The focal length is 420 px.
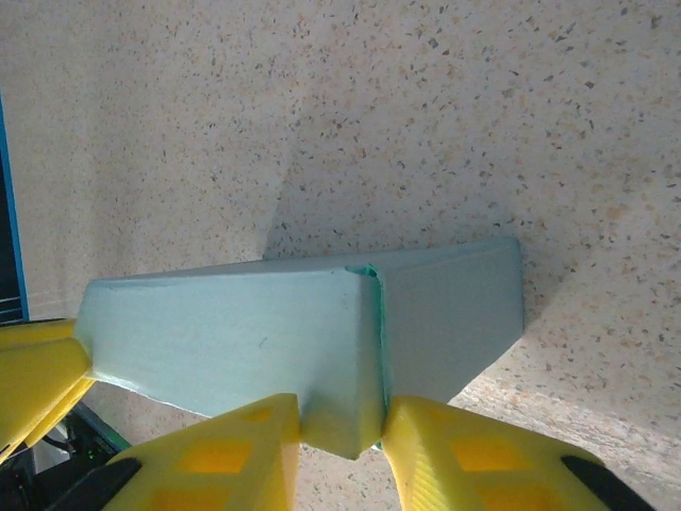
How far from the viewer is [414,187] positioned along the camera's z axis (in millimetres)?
190

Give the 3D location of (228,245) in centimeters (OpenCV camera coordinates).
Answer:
(-7.7, -1.0, 28.2)

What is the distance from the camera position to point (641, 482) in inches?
5.92

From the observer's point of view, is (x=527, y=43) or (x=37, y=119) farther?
(x=37, y=119)

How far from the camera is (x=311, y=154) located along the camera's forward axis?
22.5 cm

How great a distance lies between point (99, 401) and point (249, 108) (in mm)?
405

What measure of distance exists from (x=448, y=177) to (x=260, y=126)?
124 millimetres

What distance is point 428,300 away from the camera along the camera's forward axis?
0.102 metres

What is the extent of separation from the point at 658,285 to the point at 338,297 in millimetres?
118

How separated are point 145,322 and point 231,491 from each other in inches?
4.04

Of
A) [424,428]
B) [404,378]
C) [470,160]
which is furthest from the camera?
[470,160]

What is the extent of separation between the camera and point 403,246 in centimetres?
19.8

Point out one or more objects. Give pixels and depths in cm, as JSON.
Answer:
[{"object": "box", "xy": [234, 330], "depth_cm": 11.2}]

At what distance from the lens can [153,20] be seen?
0.299 meters

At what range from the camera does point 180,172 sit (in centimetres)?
30.5

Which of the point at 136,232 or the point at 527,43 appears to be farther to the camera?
the point at 136,232

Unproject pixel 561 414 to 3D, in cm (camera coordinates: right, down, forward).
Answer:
(8.7, 6.2, 16.4)

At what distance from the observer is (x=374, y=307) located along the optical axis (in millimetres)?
88
